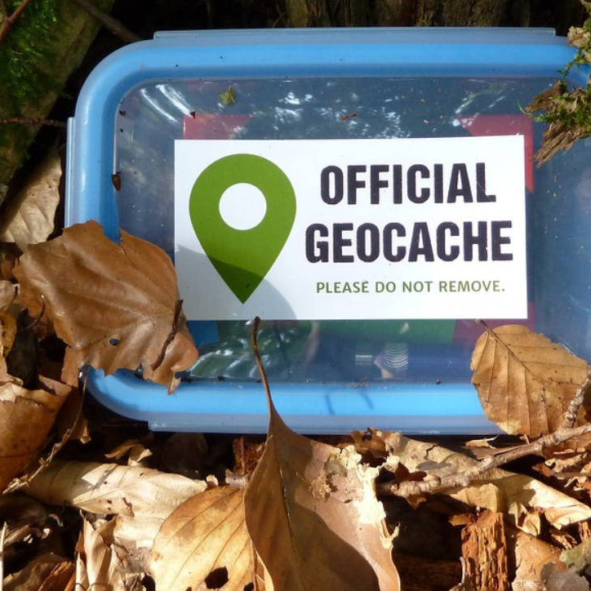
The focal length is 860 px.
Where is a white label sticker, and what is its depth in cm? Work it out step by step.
Position in the image: (352, 228)
Opposite edges: (174, 228), (524, 228)
Size in the image = 524 - 174 = 350 px
Real size ≈ 12.3 cm
Depth = focal length · real size / size in the image = 860 · 12.3 / 350 = 30.2 cm
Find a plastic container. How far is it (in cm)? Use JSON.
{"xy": [356, 219], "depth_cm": 30.0}
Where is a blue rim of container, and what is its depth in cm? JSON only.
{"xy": [350, 63], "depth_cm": 30.4}
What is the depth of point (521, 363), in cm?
29.7
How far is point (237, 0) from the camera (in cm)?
35.6
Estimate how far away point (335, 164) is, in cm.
30.3
